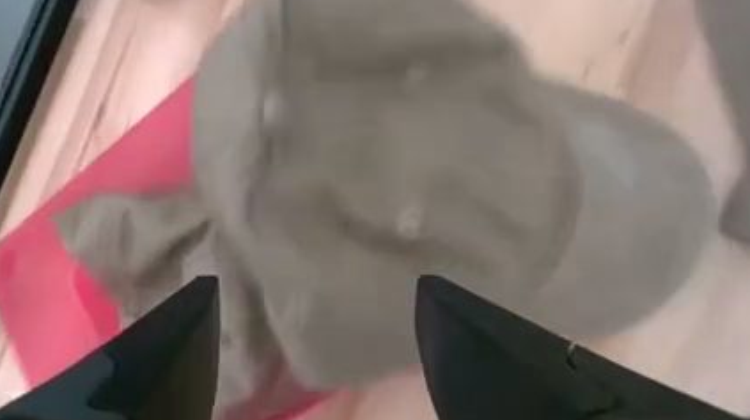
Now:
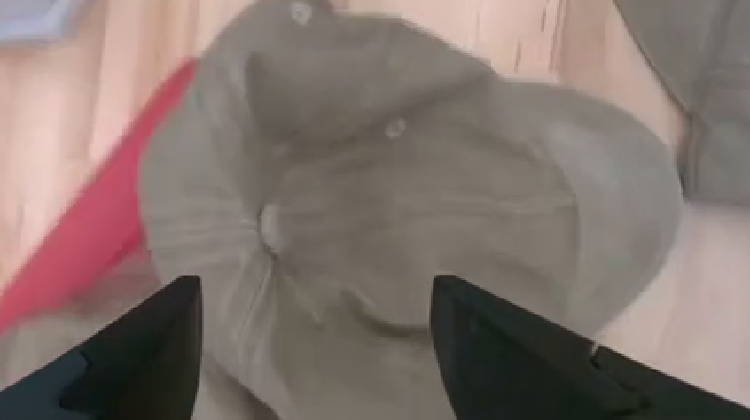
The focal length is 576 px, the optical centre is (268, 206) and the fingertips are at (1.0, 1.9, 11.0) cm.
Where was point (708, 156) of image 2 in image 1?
out of view
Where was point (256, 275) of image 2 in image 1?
[258, 155]
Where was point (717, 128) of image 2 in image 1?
out of view
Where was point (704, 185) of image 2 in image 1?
out of view
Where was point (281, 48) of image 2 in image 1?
out of view
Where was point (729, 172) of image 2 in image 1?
out of view
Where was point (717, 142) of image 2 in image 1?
out of view
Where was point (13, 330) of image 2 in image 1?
[88, 200]
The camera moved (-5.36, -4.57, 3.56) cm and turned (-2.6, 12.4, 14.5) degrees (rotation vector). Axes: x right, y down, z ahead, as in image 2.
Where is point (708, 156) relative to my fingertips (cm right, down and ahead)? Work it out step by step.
In image 1: out of view, so can't triangulate
Depth by eye: about 26.9 cm
Right of the camera: about 20.8 cm
Down from the camera: about -2.3 cm
Offset = (right, down, depth) - fingertips = (20.8, -2.3, 26.9) - (1.0, 1.9, 11.0) = (19.8, -4.2, 15.9) cm
Between the fingers? no
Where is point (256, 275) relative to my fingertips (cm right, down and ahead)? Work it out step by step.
In image 1: (258, 155)
Lens distortion: small
Without the rotation = (258, 155) rotated by (2.6, -12.4, -14.5) degrees = (115, 147)
Disparity in x = 115 - 256 = -141 px
Pixels from centre = 115 - 268 = -153 px
Depth = (focal length * move right - pixels from centre * move ahead) / disparity = (576 * (-5.36) - (-153) * 3.56) / (-141) = (-3087.36 - (-544.68)) / (-141) = -2542.68 / (-141) = 18.0 cm
Right of the camera = (x - centre x) * depth / focal length = (256 - 268) * 18.0 / 576 = -0.4 cm
Down from the camera = (y - centre y) * depth / focal length = (275 - 206) * 18.0 / 576 = 2.2 cm
Offset = (right, down, depth) - fingertips = (-0.4, 2.2, 18.0) - (1.0, 1.9, 11.0) = (-1.4, 0.3, 7.0) cm
Between the fingers? no
